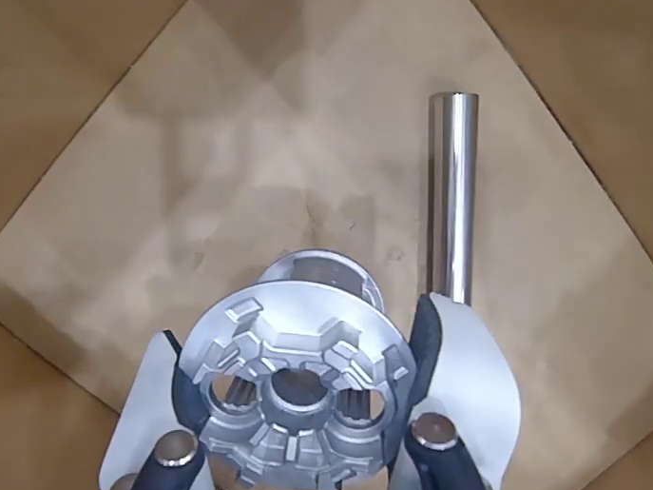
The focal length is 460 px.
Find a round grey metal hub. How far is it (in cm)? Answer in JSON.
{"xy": [307, 342], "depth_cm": 10.6}
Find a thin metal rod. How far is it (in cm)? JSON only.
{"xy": [451, 111], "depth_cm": 17.7}
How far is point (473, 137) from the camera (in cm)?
18.1
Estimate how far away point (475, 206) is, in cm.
20.2
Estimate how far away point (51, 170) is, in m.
0.188
